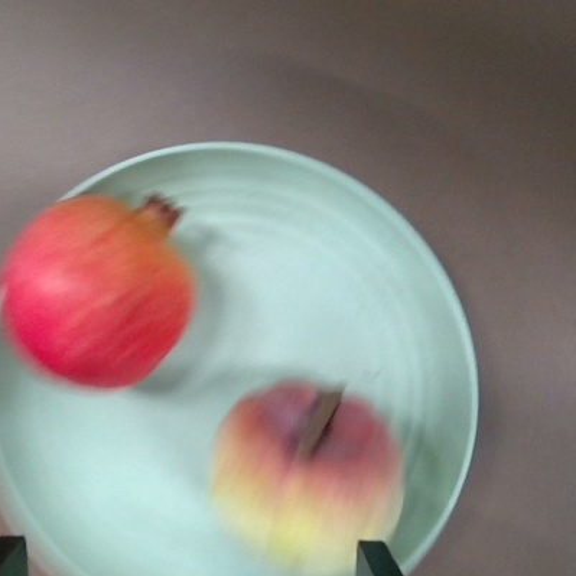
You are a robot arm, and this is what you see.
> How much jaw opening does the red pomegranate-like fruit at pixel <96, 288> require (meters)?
0.07
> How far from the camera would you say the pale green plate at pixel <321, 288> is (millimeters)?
260
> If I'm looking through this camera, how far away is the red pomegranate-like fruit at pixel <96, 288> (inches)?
8
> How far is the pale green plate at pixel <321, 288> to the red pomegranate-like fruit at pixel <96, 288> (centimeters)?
11
